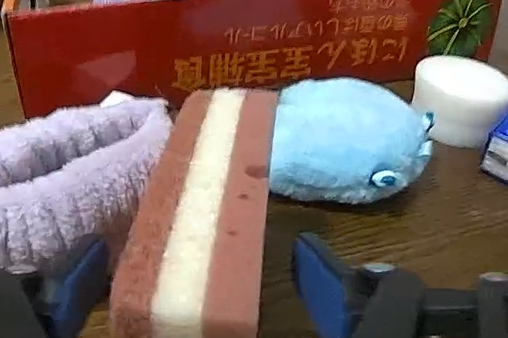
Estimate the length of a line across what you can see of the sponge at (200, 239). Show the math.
Physical span: about 3.1 cm
Endpoints: (129, 234), (263, 245)
Apparent span = sqrt((263 - 129)^2 + (245 - 234)^2) = 134 px
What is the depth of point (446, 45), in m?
0.340
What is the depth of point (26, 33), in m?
0.269
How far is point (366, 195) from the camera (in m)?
0.224
